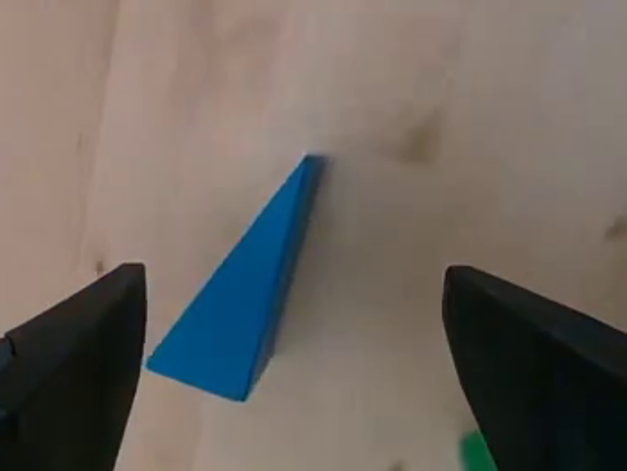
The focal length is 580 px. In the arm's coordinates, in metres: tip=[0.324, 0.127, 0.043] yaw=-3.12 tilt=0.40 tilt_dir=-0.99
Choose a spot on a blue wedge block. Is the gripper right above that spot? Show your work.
Blue wedge block: pixel (241, 292)
Where the gripper would land: (323, 267)
Offset right in the picture: about -0.017 m
Offset up in the picture: about -0.003 m
Picture right, in the arm's axes = (cos(yaw), sin(yaw)) = (cos(-3.12), sin(-3.12)) = (-1.000, -0.022)
Picture up, in the arm's axes = (-sin(yaw), cos(yaw)) = (0.022, -1.000)
Move = offset right * picture right + offset up * picture up = -0.017 * (-1.000, -0.022) + (-0.003) * (0.022, -1.000) = (0.017, 0.003) m
New position = tip + move = (0.324, 0.127) + (0.017, 0.003) = (0.341, 0.130) m
Length of the move = sqrt(0.017^2 + 0.003^2) = 0.017 m
Lined up (within 0.02 m)? 0.017 < 0.02, so yes
